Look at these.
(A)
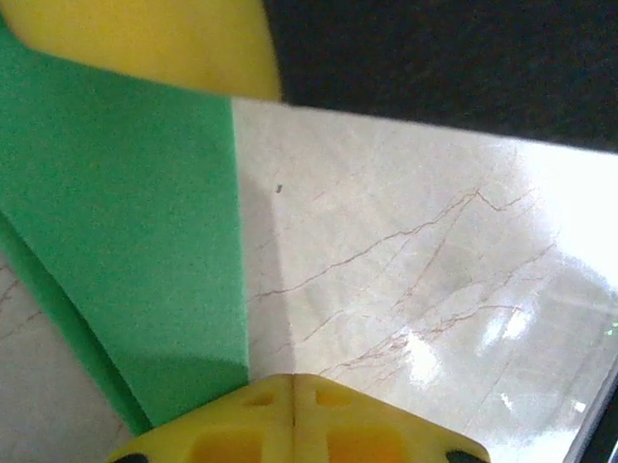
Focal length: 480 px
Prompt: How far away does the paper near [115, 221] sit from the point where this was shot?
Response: 2.7 inches

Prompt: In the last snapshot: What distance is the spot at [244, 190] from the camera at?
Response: 3.4 inches

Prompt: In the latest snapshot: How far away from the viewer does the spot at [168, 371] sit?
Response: 3.1 inches

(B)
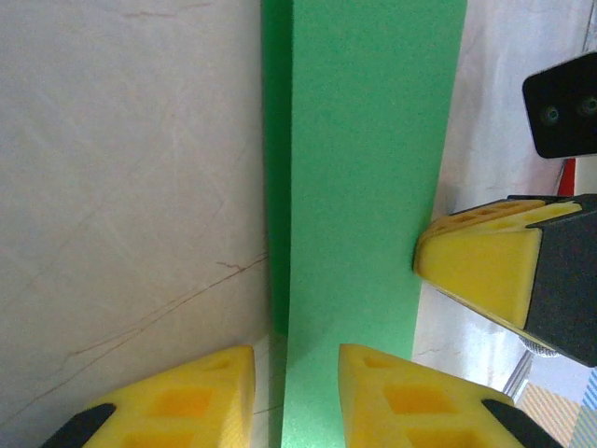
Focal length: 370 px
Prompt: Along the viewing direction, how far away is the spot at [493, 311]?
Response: 5.0 inches

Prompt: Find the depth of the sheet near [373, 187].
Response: 4.5 inches

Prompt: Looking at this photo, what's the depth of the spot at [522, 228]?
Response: 4.9 inches

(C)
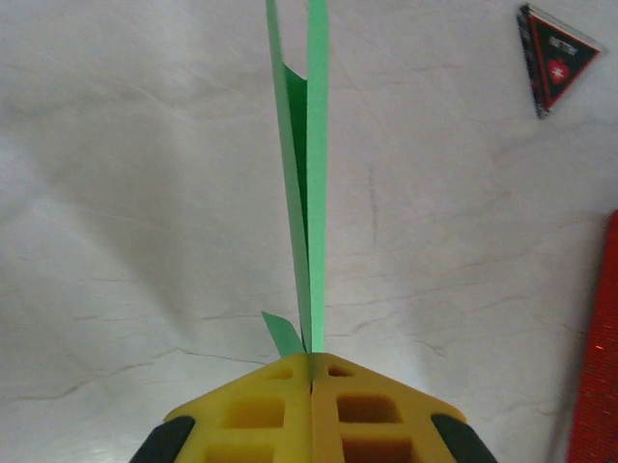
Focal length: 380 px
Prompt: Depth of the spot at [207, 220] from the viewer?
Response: 7.2 inches

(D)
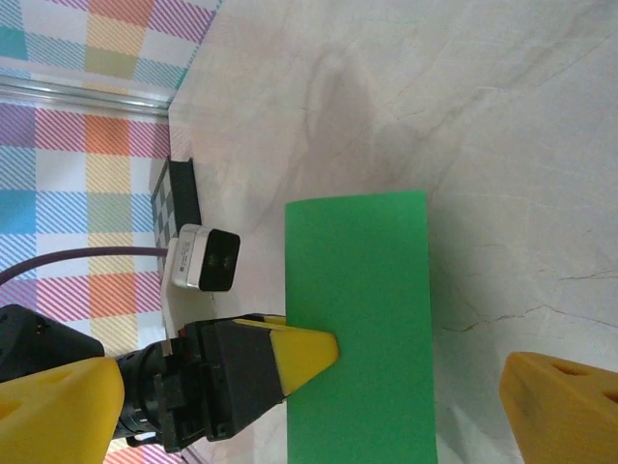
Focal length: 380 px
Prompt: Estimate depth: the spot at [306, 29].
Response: 14.4 inches

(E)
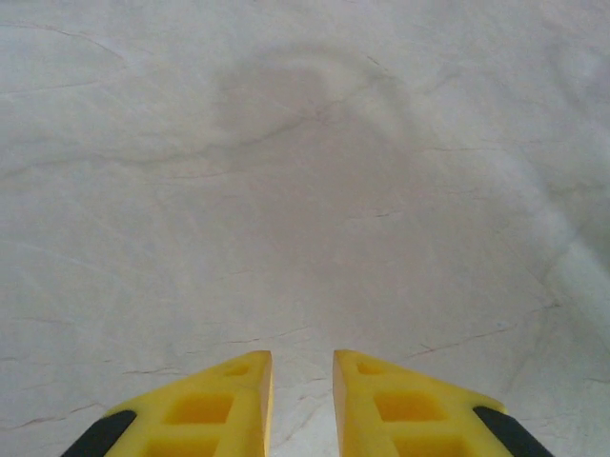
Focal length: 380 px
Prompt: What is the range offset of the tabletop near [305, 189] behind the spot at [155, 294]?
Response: 1.4 inches

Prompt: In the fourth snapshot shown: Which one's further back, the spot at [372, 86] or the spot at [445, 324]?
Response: the spot at [372, 86]

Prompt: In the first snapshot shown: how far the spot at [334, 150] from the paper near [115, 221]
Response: 1.9 inches

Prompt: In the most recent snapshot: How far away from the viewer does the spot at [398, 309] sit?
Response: 8.2 inches

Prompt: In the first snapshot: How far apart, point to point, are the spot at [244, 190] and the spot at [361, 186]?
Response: 1.2 inches

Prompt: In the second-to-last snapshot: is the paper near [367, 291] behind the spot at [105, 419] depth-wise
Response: yes

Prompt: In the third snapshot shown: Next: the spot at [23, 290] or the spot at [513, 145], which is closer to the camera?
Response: the spot at [23, 290]

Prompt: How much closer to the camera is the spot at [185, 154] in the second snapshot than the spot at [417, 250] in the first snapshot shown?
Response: 2.1 inches

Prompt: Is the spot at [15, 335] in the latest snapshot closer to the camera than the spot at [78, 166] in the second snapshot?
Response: no

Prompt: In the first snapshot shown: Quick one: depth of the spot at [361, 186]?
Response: 4.2 inches

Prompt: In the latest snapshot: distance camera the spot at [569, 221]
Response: 10.2 inches

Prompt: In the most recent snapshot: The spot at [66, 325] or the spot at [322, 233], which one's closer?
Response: the spot at [66, 325]

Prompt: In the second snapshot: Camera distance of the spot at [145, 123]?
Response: 2.5 inches

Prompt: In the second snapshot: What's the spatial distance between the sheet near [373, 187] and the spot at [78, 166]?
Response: 3.2 inches

